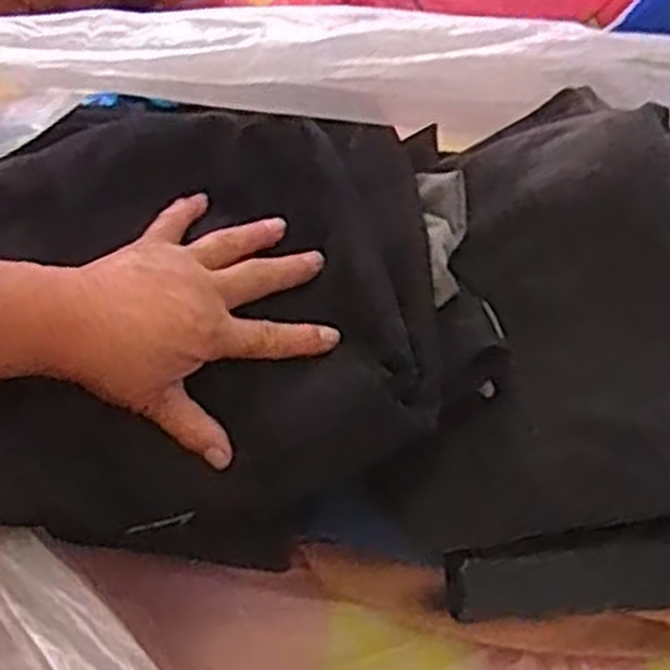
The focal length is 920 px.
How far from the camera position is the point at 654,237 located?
503 mm

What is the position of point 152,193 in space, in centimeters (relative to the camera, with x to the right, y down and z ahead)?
(-11.0, -8.4, 53.5)

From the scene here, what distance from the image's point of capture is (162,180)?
0.531 metres

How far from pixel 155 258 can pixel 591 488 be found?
10.64 inches

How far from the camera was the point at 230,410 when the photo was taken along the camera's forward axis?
1.647 feet

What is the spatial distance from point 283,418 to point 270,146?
0.173 metres

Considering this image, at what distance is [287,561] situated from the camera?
63.8 cm

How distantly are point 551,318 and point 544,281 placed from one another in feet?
0.069

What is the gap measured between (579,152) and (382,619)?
0.335 meters

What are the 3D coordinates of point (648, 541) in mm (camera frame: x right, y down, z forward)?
(177, 119, 566)

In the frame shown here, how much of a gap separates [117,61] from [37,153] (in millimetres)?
132

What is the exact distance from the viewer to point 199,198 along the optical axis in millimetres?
547

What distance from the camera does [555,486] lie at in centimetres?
53.6

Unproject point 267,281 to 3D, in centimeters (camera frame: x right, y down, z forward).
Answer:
(-4.1, -3.0, 52.2)

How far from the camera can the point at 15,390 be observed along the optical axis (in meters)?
0.453

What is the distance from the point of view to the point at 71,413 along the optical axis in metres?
0.472

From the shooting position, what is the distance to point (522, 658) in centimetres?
65.5
